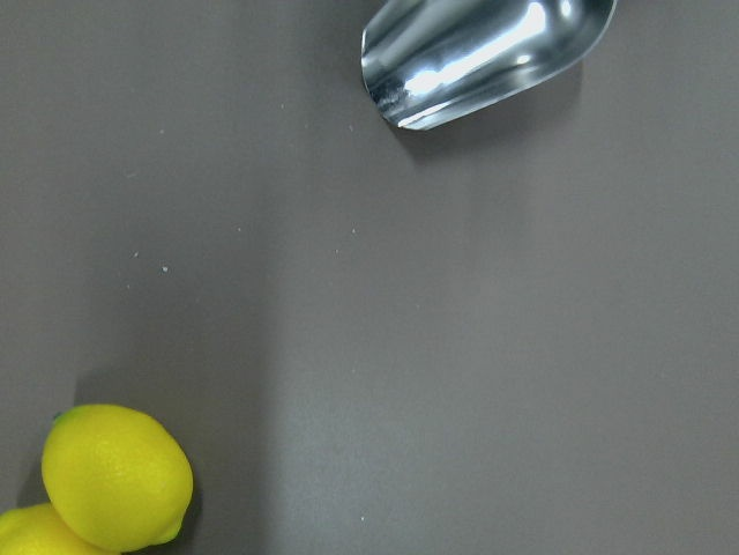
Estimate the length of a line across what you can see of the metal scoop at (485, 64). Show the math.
Real size ≈ 11.9 cm
Opposite edges: (361, 64), (570, 64)
Size in the image = 570 - 361 = 209 px
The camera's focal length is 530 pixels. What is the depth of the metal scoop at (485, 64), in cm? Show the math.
Depth = focal length * real size / size in the image = 530 * 11.9 / 209 = 30.2 cm
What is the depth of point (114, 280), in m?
0.328
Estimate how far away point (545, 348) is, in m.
0.338
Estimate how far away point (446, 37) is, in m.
0.307
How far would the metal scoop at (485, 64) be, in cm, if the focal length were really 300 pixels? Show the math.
Depth = focal length * real size / size in the image = 300 * 11.9 / 209 = 17.1 cm
